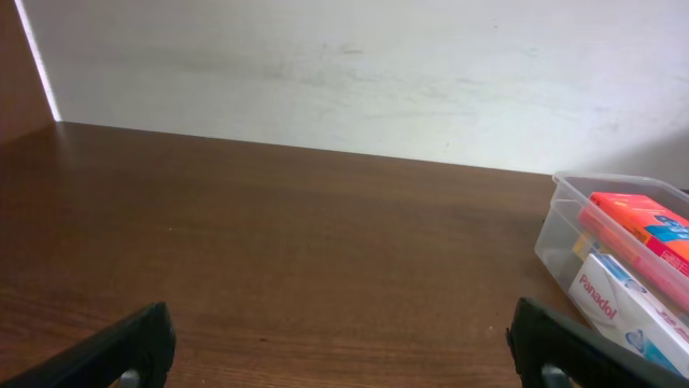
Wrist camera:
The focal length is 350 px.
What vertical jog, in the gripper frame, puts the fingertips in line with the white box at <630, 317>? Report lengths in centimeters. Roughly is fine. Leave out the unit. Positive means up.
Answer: -15
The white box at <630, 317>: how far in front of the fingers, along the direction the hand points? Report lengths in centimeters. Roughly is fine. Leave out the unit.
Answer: 15
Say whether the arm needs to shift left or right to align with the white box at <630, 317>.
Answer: right
